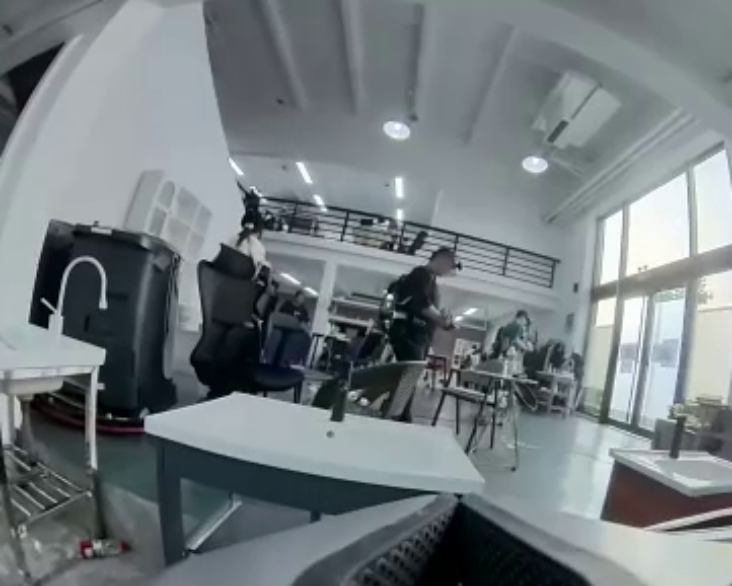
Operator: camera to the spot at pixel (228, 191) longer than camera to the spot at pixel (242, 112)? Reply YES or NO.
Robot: NO
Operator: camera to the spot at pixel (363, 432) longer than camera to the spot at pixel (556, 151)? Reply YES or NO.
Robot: NO
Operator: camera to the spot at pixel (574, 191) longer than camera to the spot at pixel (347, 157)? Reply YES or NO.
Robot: NO
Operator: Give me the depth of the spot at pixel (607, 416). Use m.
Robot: 3.81 m or so.
